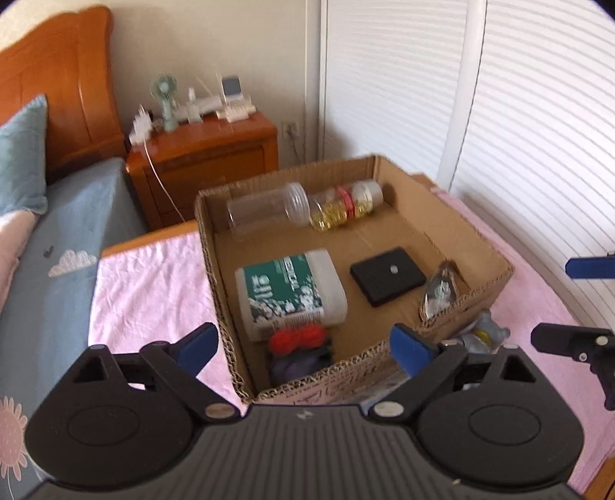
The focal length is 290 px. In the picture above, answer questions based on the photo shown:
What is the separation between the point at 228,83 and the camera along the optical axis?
2.662 feet

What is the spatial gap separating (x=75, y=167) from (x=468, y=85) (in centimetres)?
118.2

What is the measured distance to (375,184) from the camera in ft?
1.141

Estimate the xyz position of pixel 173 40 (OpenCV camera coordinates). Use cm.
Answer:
(-49.3, -82.4, 76.6)

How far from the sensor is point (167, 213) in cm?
84.4

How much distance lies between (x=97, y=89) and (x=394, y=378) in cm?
106.9

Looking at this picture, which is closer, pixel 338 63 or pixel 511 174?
pixel 511 174

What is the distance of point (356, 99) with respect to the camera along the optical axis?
3.068 feet

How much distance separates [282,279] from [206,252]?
7.3 centimetres

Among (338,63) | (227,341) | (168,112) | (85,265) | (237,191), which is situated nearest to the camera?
(227,341)

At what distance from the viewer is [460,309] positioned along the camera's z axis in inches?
7.70

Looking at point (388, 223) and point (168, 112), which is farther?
point (168, 112)

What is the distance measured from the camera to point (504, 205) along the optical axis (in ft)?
1.658

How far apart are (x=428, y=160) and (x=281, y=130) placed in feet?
2.479

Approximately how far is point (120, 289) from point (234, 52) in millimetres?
1056

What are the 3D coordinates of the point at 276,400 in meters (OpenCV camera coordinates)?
(-0.017, 0.086, 0.157)

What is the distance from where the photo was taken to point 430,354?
0.097m

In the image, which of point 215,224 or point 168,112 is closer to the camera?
point 215,224

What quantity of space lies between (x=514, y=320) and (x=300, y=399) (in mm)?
263

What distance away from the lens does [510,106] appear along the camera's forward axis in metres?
0.399

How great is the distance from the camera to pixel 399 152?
32.85 inches

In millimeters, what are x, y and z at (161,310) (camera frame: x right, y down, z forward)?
(-155, 57, 281)

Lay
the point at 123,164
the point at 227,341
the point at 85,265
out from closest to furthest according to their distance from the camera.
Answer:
the point at 227,341 → the point at 85,265 → the point at 123,164
